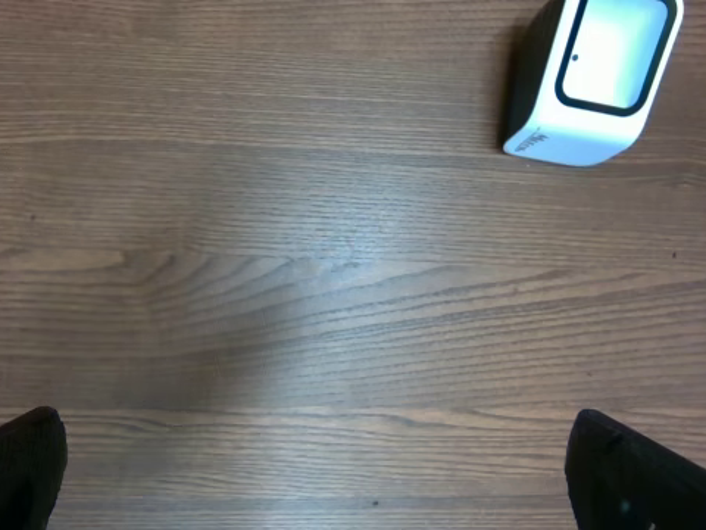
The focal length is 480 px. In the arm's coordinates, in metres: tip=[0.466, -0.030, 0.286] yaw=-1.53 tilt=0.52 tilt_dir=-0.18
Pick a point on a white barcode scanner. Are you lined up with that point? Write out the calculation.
White barcode scanner: pixel (596, 44)
Going straight down, the gripper lands at: (262, 326)
Offset right in the picture ≈ 0.231 m
Offset up in the picture ≈ 0.207 m
Picture right, in the arm's axes = (cos(yaw), sin(yaw)) = (cos(-1.53), sin(-1.53)) = (0.041, -0.999)
Picture up, in the arm's axes = (-sin(yaw), cos(yaw)) = (0.999, 0.041)
Move = offset right × picture right + offset up × picture up = 0.231 × (0.041, -0.999) + 0.207 × (0.999, 0.041) = (0.216, -0.222) m
Goal = tip + move = (0.466, -0.030) + (0.216, -0.222) = (0.682, -0.252) m
Length of the move = √(0.216² + (-0.222)²) = 0.310 m
Lined up (within 0.02 m)? 0.310 ≥ 0.02, so no
